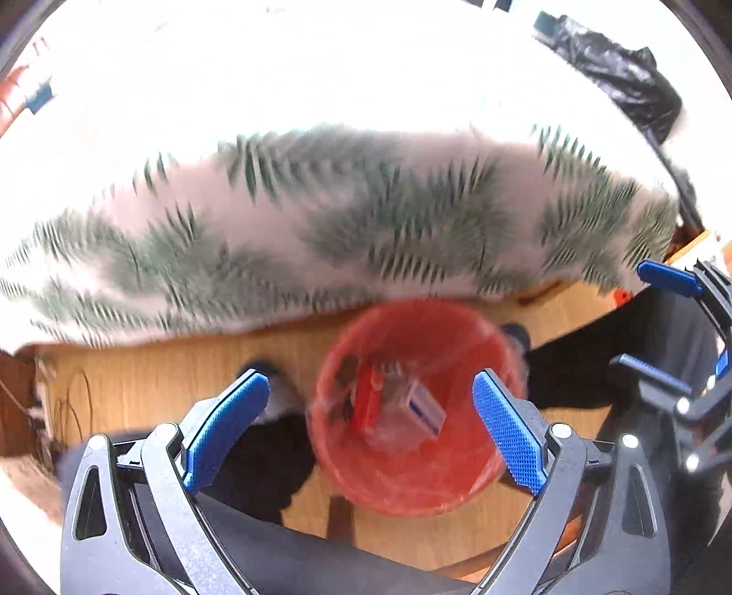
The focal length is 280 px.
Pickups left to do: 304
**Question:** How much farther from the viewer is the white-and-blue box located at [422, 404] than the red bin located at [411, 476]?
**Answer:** About 13.7 cm.

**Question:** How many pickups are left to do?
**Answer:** 304 pickups

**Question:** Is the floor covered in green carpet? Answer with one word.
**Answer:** No

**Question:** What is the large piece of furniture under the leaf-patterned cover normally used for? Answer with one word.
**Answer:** Sleeping

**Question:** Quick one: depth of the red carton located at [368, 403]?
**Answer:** About 51.6 cm.

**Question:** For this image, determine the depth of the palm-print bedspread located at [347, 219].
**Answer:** About 19.6 cm.

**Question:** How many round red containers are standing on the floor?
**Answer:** There is one round red container on the floor.

